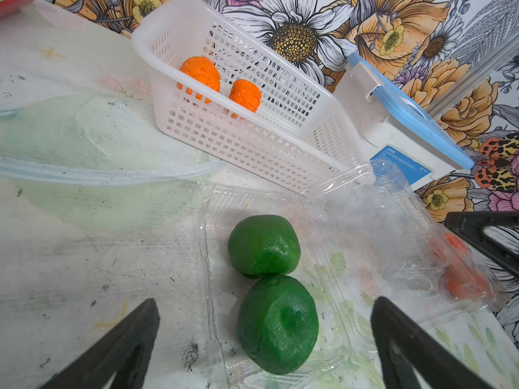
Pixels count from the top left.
Q1. To centre the container near (403, 136) in the photo, should the camera be panned left or right?
A: left
B: right
A1. B

Q2. If the image were mistakenly rotated 180 degrees, which side of centre would the container near (403, 136) land on, left or right?
A: right
B: left
A2. B

